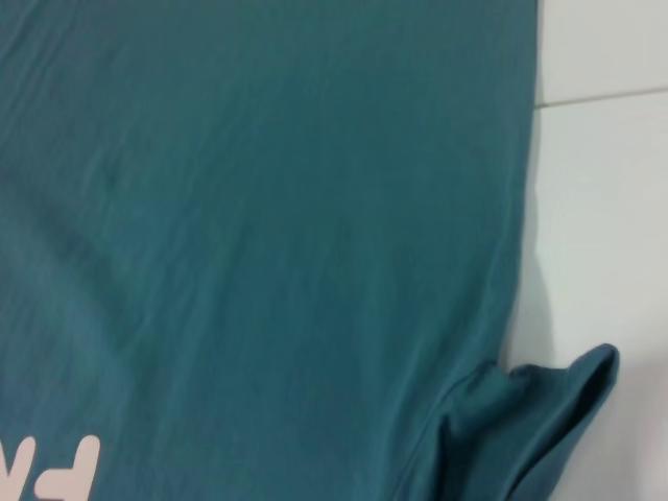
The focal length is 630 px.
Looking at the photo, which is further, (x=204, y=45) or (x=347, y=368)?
(x=204, y=45)

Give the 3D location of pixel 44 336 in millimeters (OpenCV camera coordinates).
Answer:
(-152, 43, 328)

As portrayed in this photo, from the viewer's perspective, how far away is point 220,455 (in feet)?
0.86

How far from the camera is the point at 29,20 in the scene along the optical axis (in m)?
0.52

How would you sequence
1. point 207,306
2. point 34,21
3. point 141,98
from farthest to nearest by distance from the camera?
point 34,21 → point 141,98 → point 207,306

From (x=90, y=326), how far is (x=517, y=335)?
0.685 ft

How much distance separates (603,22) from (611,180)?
98 millimetres

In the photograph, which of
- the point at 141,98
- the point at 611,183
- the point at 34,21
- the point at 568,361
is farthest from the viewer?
the point at 34,21

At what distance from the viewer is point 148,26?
45.1 cm

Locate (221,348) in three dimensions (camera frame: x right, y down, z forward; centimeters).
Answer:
(-5.4, 4.3, 28.9)

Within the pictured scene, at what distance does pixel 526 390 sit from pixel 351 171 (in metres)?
0.14

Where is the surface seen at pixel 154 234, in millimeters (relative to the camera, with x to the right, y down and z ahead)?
(-99, -10, 340)

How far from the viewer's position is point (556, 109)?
29.8 cm

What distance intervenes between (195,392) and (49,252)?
0.14 meters

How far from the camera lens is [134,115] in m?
0.40

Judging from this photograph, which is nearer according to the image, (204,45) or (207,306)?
(207,306)

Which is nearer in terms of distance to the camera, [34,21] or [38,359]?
[38,359]

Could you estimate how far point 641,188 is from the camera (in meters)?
0.26

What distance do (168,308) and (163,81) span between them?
172 millimetres

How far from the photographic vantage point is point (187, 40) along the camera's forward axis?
42.6cm

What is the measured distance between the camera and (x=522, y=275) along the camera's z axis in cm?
26.0

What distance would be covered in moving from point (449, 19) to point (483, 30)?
0.078 ft

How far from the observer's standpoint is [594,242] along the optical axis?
0.842 feet
